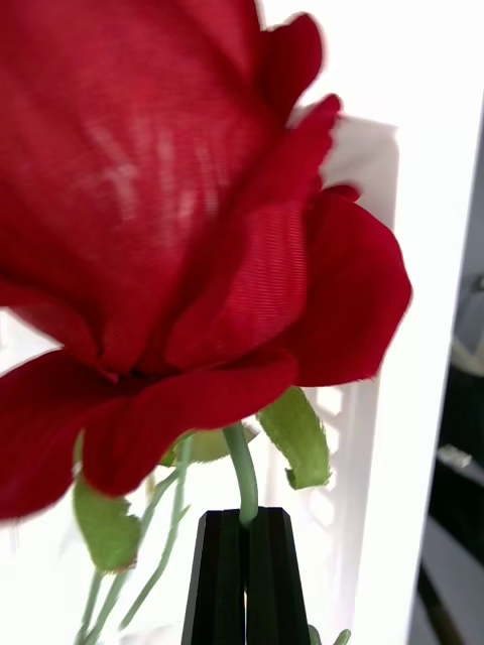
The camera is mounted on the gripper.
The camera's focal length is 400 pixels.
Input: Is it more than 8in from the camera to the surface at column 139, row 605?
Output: yes
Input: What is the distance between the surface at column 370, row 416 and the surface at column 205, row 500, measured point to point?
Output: 149mm
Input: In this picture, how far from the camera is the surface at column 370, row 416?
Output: 219mm
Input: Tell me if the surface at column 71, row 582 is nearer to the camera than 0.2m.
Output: no
